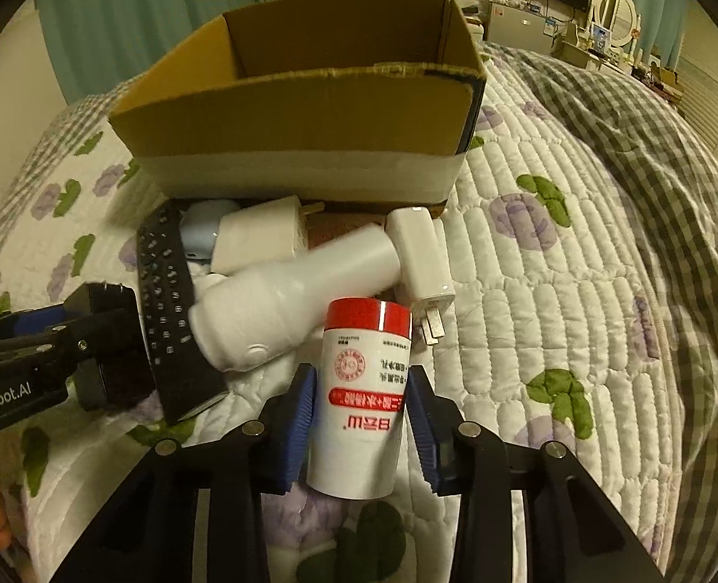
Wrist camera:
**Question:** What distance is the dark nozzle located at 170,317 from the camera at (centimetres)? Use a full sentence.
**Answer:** Along the camera's viewing axis, the dark nozzle located at 170,317 is 13.1 cm out.

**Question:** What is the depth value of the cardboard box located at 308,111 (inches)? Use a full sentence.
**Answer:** The z-distance from the camera to the cardboard box located at 308,111 is 4.4 in.

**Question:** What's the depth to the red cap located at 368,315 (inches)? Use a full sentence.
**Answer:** Measured from the camera, the red cap located at 368,315 is 3.9 in away.

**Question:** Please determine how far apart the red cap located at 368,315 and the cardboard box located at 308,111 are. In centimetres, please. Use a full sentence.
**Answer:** The red cap located at 368,315 and the cardboard box located at 308,111 sit about 9.1 cm from each other.

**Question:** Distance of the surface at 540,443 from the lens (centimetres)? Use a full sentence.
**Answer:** In this image, the depth of the surface at 540,443 is roughly 10.8 cm.

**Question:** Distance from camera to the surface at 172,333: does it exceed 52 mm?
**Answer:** Yes.

